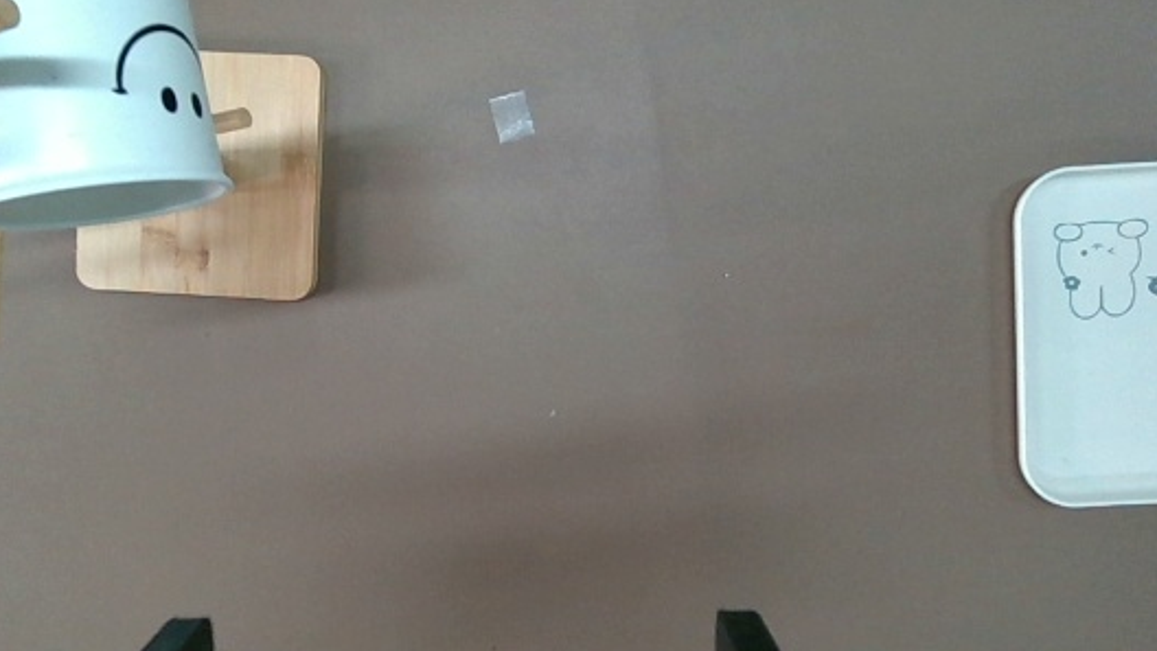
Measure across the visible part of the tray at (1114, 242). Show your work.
True span: about 21.9 cm
Opposite edges: (1116, 165), (1116, 503)
Apparent span = 503 - 165 = 338 px
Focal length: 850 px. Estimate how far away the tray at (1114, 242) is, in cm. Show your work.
Distance = focal length * true span / apparent span = 850 * 21.9 / 338 = 55.1 cm
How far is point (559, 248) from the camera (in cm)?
56.1
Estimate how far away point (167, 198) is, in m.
0.34
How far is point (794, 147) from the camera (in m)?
0.55
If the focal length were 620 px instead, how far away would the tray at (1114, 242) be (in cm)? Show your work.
Distance = focal length * true span / apparent span = 620 * 21.9 / 338 = 40.2 cm
